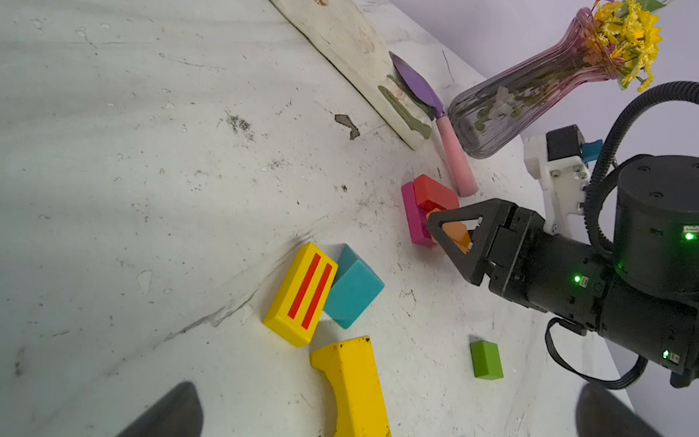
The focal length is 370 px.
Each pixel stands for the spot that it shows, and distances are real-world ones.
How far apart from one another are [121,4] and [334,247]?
20.8 centimetres

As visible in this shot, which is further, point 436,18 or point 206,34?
point 436,18

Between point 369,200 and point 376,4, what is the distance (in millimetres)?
332

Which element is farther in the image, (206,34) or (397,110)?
(397,110)

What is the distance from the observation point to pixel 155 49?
259mm

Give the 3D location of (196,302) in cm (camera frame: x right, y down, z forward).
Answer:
(-8.1, 4.1, 21.8)

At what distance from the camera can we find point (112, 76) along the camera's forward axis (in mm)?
234

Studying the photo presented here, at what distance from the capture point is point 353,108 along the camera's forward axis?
0.390 metres

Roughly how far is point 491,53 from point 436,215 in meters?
0.562

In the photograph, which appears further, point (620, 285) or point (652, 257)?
point (620, 285)

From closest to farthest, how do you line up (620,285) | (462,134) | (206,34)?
(620,285), (206,34), (462,134)

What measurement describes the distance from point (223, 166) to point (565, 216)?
269 millimetres

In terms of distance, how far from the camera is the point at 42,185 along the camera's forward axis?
7.56 inches

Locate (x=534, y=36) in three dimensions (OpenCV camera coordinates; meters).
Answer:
(0.392, -0.360, 0.732)

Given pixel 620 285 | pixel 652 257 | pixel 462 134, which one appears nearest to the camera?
pixel 652 257

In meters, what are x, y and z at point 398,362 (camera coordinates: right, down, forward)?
(0.040, 0.104, 0.298)

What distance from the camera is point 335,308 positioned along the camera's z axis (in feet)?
0.886

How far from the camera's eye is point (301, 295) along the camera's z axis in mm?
245

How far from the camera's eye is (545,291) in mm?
269

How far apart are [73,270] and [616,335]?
1.016ft

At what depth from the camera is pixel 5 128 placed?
0.627 feet

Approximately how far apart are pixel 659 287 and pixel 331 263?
0.203 metres

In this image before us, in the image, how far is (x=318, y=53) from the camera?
38.5cm
